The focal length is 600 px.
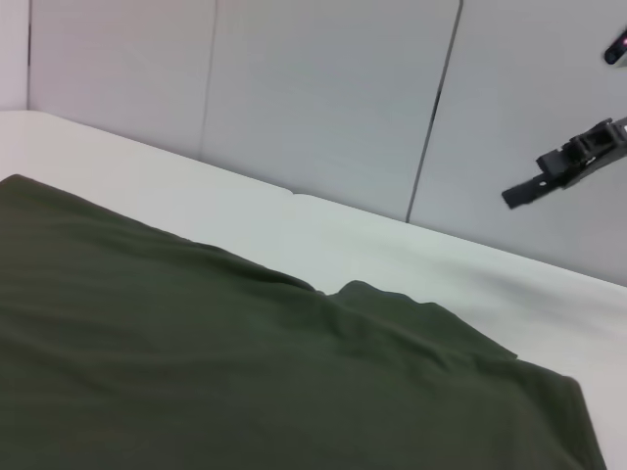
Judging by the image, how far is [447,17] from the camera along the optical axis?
830 millimetres

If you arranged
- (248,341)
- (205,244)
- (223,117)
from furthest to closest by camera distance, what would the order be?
(223,117) > (205,244) > (248,341)

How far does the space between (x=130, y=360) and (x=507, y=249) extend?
0.608 meters

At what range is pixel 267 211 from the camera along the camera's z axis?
0.856 meters

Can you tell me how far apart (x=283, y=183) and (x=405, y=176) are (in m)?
0.211

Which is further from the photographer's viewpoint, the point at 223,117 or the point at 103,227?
the point at 223,117

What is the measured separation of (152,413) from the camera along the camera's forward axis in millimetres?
394

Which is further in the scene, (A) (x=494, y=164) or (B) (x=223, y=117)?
(B) (x=223, y=117)

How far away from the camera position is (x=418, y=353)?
0.519m

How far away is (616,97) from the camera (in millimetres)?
771

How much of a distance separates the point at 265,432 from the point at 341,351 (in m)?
0.131

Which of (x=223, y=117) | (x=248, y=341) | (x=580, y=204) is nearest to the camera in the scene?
(x=248, y=341)

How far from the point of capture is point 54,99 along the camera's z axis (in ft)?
3.786

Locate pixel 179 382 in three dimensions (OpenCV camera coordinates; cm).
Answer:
(-9.1, 10.3, 43.0)

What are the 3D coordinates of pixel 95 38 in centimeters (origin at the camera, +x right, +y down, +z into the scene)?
(-38.0, -36.1, 108.3)

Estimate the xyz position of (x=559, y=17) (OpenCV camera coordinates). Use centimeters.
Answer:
(32.4, -28.5, 77.2)

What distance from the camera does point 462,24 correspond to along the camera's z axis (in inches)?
32.47

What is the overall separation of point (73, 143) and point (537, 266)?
75.9 cm

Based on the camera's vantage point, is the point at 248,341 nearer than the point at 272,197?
Yes

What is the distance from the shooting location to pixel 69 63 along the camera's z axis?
3.670 ft

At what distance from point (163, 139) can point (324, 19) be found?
37.1 centimetres

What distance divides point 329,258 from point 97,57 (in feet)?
2.149

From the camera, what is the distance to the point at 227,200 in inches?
34.30
